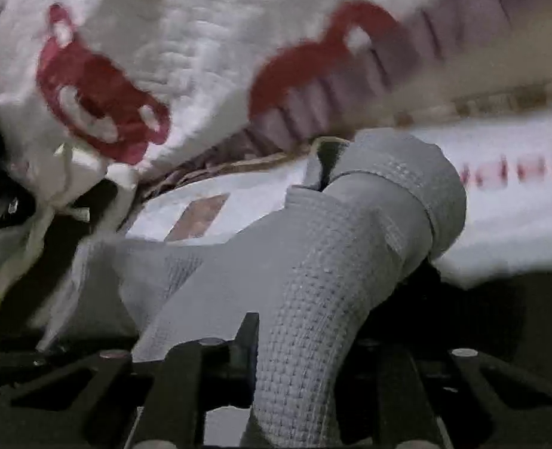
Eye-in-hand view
depth to the spot at pixel <2, 364>:
171 mm
more remote of the spot at pixel <98, 320> and the spot at pixel <179, 227>:
the spot at pixel <179, 227>
the spot at pixel <211, 121> depth:
478 mm
measured depth of the spot at pixel <115, 305>:
225 mm
range to the spot at pixel <140, 180>:
619 mm
point-to-point distance the spot at pixel <141, 219>–the spot at pixel <179, 227>:
109 mm
Euclidean distance the spot at pixel <140, 180> to the spot at pixel <2, 364>:
472 mm
